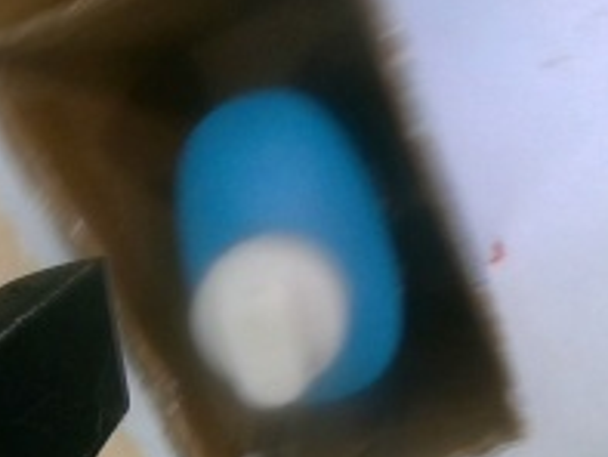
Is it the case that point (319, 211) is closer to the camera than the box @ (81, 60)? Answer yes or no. Yes
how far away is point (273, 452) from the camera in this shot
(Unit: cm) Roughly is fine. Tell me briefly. The camera is separated from point (273, 452) by 21cm.
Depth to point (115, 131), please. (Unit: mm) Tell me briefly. From the viewpoint of this photo, point (115, 131) is 226mm away.
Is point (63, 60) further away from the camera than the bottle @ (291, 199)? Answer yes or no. Yes
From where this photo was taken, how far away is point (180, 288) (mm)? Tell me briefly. From the viewpoint of this photo, point (180, 288) is 224mm away.
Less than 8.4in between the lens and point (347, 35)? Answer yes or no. No
